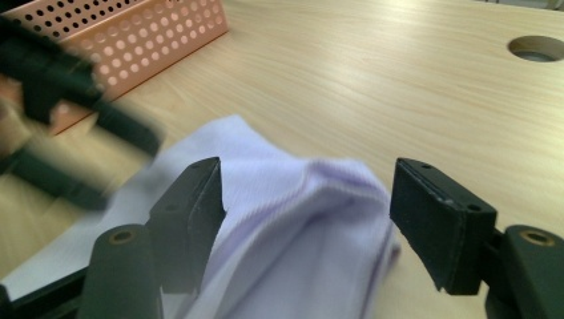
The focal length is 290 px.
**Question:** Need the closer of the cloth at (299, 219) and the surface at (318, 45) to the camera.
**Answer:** Pretty sure it's the cloth at (299, 219).

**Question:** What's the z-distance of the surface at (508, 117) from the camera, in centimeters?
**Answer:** Depth: 23.1 cm.

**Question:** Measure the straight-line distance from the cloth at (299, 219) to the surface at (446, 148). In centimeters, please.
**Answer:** Best guess: 12.9 cm.

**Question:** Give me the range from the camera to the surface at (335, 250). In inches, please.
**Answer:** 7.3 in or so.

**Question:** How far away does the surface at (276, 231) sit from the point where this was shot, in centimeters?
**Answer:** It's roughly 18.6 cm from the lens.

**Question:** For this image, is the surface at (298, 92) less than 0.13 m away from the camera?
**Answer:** nope

